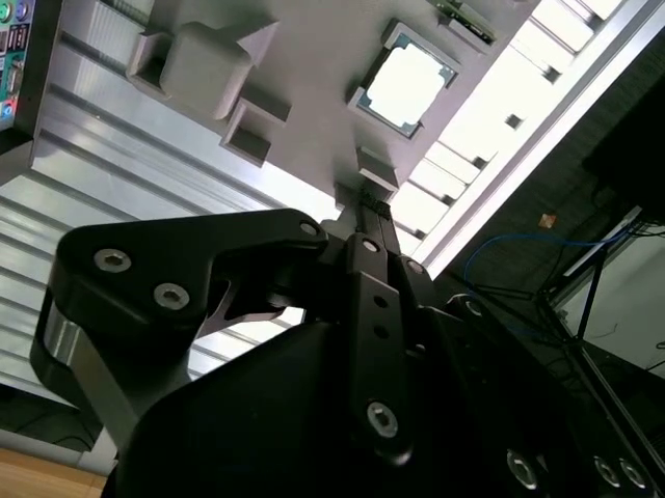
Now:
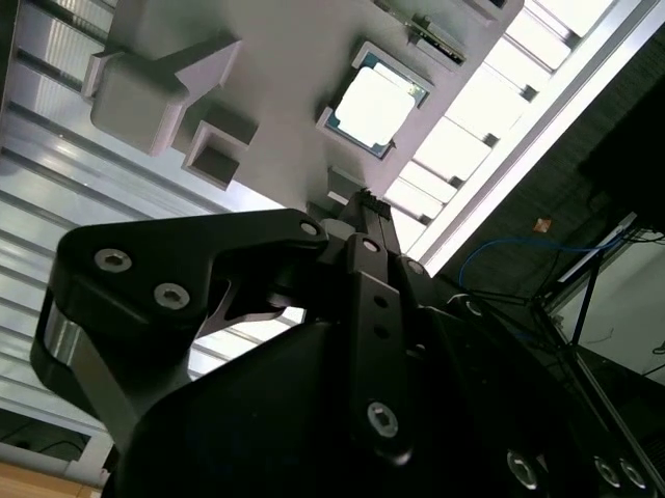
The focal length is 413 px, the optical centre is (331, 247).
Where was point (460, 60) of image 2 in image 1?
[491, 40]
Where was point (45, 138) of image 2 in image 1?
[82, 119]
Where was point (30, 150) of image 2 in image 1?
[67, 132]
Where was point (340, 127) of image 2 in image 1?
[371, 106]
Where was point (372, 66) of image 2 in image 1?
[404, 47]
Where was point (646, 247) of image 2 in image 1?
[650, 241]
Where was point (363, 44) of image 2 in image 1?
[396, 25]
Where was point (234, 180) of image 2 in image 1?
[266, 159]
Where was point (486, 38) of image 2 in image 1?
[513, 21]
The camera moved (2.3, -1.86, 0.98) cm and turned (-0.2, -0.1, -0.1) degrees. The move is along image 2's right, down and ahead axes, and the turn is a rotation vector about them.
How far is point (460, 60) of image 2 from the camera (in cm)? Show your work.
In image 1: (491, 40)
Lens distortion: small
With the camera's turn undone = (491, 40) rotated by (0.2, 0.1, 0.1) degrees = (492, 38)
Parallax in x = 492 - 460 = 32 px
Pixels from centre = 492 - 331 = 161 px
Depth = (focal length * move right - pixels from centre * move ahead) / parallax = (413 * 2.3 - 161 * 0.98) / 32 = (949.9 - 157.78) / 32 = 792.12 / 32 = 24.8 cm
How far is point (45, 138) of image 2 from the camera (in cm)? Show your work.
In image 1: (82, 119)
Lens distortion: small
With the camera's turn undone = (82, 119) rotated by (0.2, 0.1, 0.1) degrees = (83, 117)
Parallax in x = 83 - 45 = 38 px
Pixels from centre = 83 - 331 = -248 px
Depth = (focal length * move right - pixels from centre * move ahead) / parallax = (413 * 2.3 - (-248) * 0.98) / 38 = (949.9 - (-243.04)) / 38 = 1192.94 / 38 = 31.4 cm
